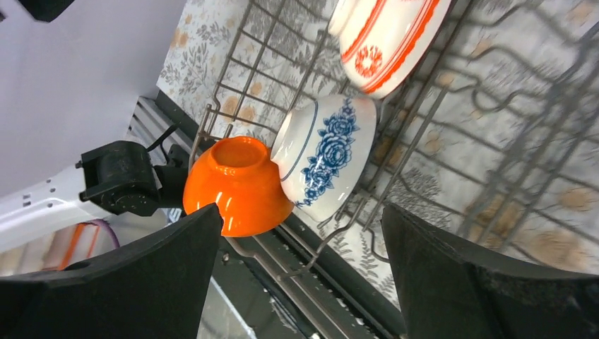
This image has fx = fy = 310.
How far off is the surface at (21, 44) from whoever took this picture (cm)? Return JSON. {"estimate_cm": 49.7}
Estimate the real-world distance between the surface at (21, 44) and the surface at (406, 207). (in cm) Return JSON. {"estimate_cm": 64.5}
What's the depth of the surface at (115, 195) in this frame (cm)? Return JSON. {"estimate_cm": 36.5}
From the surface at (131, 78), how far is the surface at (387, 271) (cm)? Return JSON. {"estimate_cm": 62.5}
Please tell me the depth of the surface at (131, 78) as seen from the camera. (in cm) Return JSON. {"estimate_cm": 62.9}
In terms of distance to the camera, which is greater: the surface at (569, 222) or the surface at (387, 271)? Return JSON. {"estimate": "surface at (387, 271)"}
